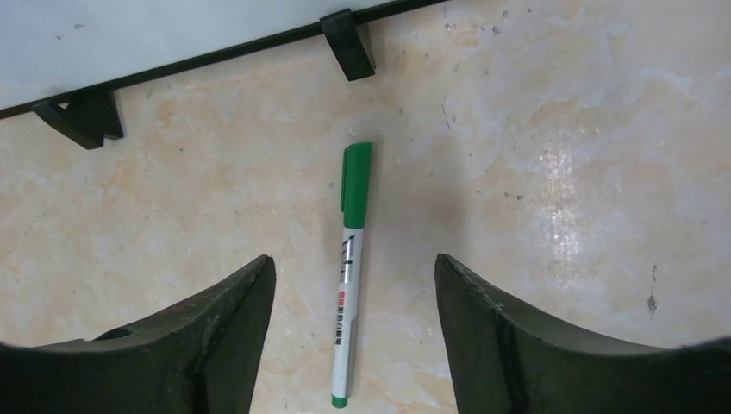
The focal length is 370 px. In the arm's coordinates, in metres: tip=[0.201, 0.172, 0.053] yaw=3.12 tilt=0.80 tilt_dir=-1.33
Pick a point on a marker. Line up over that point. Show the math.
Marker: at (356, 157)
Going straight down, the gripper lands at: (379, 241)
Error right in the image ≈ -0.009 m
Error up in the image ≈ 0.043 m
Image right, in the arm's axes = (cos(yaw), sin(yaw)) = (cos(3.12), sin(3.12)) = (-1.000, 0.022)
Image up, in the arm's axes = (-sin(yaw), cos(yaw)) = (-0.022, -1.000)
Move = error right × image right + error up × image up = -0.009 × (-1.000, 0.022) + 0.043 × (-0.022, -1.000) = (0.008, -0.043) m
Target = tip + move = (0.201, 0.172) + (0.008, -0.043) = (0.209, 0.129) m
Distance to move = √(0.008² + (-0.043)²) = 0.044 m
Lined up before moving (within 0.02 m)? 0.044 ≥ 0.02, so no
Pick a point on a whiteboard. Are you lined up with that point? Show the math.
Whiteboard: at (77, 43)
Going straight down, the gripper lands at: (379, 241)
Error right in the image ≈ -0.125 m
Error up in the image ≈ 0.090 m
Image right, in the arm's axes = (cos(yaw), sin(yaw)) = (cos(3.12), sin(3.12)) = (-1.000, 0.022)
Image up, in the arm's axes = (-sin(yaw), cos(yaw)) = (-0.022, -1.000)
Move = error right × image right + error up × image up = -0.125 × (-1.000, 0.022) + 0.090 × (-0.022, -1.000) = (0.123, -0.093) m
Target = tip + move = (0.201, 0.172) + (0.123, -0.093) = (0.324, 0.079) m
Distance to move = √(0.123² + (-0.093)²) = 0.154 m
Lined up (within 0.02 m)? 0.154 ≥ 0.02, so no
